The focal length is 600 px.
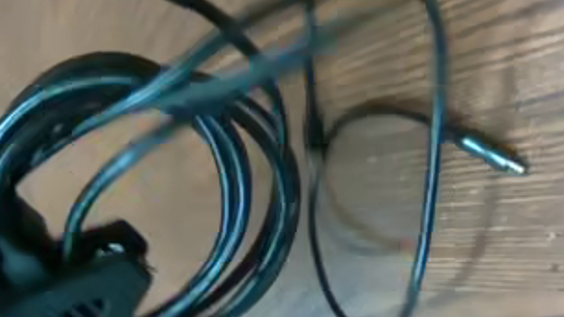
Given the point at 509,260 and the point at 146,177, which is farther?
the point at 146,177

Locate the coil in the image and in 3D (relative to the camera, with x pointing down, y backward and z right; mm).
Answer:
[148, 181], at (21, -548, -123)

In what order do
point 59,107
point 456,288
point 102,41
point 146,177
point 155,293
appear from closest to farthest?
point 59,107, point 456,288, point 102,41, point 146,177, point 155,293

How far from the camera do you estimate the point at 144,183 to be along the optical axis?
0.55 metres

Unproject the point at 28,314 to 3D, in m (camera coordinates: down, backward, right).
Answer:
(0.047, -0.176, -0.076)

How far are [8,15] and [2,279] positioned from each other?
0.55 metres

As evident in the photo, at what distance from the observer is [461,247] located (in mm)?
297

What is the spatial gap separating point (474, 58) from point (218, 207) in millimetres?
263

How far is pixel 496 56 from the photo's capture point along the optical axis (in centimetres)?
24.6

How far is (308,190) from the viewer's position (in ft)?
1.22

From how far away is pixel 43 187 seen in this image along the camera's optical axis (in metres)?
0.81

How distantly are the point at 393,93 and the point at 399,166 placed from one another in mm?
40

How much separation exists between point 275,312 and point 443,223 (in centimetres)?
20.3

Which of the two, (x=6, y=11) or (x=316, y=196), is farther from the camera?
(x=6, y=11)

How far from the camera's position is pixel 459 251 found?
0.30 meters

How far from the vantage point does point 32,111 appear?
0.17 m

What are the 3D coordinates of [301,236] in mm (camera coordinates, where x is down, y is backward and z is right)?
(52, -398, 13)

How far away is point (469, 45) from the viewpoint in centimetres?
25.3
